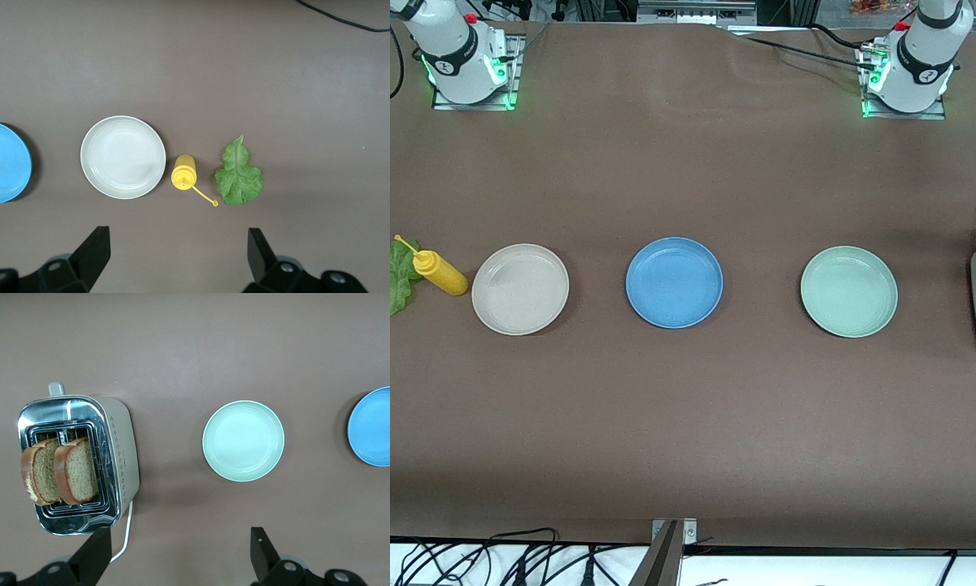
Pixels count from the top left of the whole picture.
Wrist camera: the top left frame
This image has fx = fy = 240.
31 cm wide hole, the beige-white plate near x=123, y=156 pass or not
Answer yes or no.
Yes
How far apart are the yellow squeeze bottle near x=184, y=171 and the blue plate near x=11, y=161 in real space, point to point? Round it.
43 cm
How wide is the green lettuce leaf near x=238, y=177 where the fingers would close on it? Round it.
9 cm
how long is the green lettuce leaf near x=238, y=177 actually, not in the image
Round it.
14 cm
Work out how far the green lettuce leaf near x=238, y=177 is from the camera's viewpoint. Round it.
58 cm
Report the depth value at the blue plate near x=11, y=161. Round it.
55 cm
